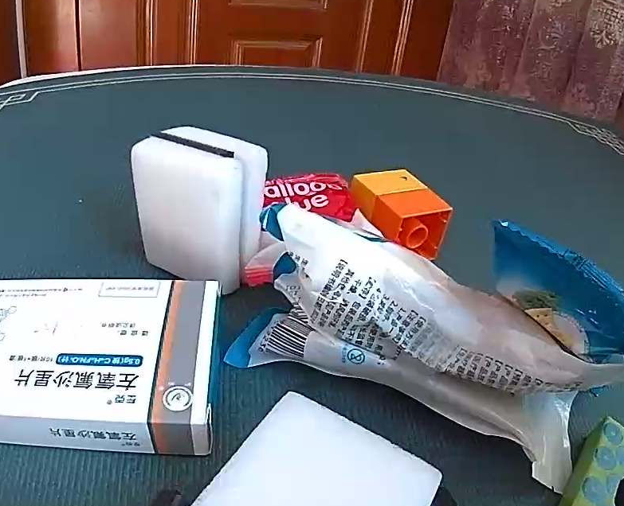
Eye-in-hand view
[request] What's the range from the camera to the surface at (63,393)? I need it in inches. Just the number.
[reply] 5.1
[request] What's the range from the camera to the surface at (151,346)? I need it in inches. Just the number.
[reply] 5.8
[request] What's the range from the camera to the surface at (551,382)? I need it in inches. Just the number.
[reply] 5.0
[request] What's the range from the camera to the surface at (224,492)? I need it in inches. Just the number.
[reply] 3.6
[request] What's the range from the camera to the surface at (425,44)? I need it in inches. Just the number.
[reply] 37.5
